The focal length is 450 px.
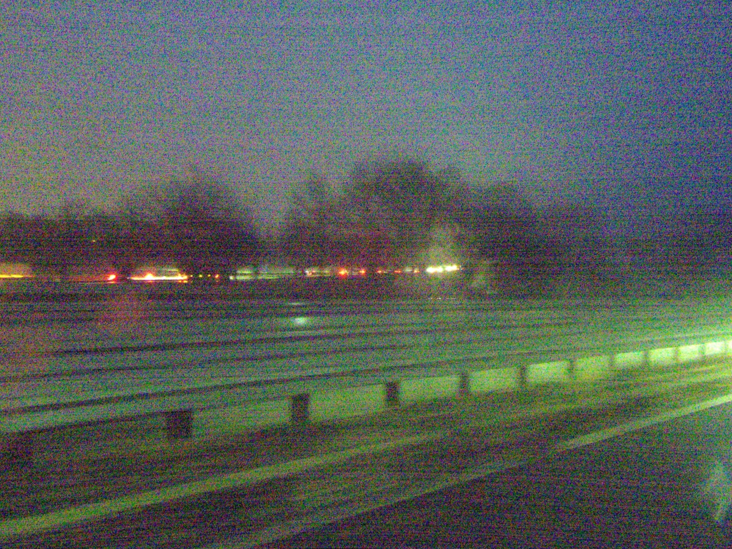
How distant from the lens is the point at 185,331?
3106 millimetres

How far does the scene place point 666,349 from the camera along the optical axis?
29.7 ft

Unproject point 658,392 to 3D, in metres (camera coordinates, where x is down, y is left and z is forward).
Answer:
(1.55, -3.97, 6.36)

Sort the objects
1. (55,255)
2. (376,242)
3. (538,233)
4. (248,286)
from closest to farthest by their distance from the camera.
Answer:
(248,286) < (376,242) < (538,233) < (55,255)

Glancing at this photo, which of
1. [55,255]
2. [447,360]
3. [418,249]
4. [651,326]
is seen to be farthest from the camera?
[55,255]

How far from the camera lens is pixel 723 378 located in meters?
7.44

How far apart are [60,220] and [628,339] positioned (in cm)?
7109

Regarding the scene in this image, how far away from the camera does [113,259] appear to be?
54701mm

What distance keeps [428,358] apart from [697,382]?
5.09 meters

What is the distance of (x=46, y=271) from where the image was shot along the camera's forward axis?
13470 mm

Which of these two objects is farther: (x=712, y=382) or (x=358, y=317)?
(x=712, y=382)

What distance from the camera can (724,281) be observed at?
235 feet

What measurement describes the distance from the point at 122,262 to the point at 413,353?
5959 centimetres

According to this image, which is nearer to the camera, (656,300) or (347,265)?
(656,300)

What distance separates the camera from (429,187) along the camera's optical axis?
35604 millimetres

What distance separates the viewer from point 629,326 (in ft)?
22.1

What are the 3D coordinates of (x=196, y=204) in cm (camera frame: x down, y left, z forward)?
(-634, 1605, 4185)

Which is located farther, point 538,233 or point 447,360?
point 538,233

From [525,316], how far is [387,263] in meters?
29.3

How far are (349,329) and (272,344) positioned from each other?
76cm

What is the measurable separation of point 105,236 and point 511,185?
48.2 m

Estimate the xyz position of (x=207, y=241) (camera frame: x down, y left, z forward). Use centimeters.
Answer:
(-304, 1533, 4285)

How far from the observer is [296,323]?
3.62m
